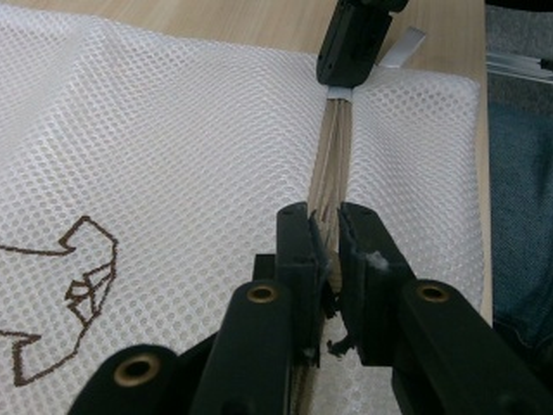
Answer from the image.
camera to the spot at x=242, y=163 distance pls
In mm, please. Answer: 178 mm.
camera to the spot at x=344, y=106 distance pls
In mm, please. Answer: 191 mm.
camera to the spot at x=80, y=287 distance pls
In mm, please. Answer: 150 mm.
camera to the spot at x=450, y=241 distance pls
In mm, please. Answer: 155 mm.
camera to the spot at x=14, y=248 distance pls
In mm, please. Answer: 158 mm.
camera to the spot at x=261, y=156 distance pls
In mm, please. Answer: 179 mm.
